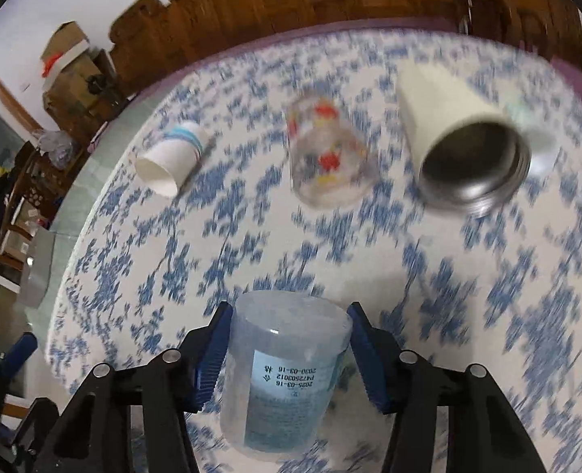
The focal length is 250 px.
Given the translucent plastic cup near (283, 378) and the spot at (116, 342), the farther one from the lens is the spot at (116, 342).
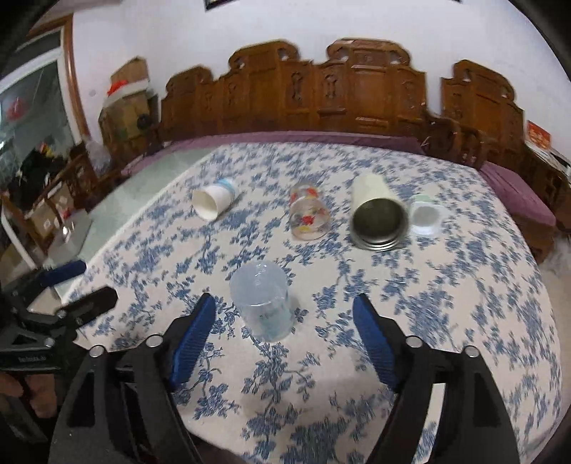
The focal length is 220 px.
Given the small white lid near (425, 218) and the blue-flowered tablecloth near (446, 286), the farther one from the lens is the small white lid.
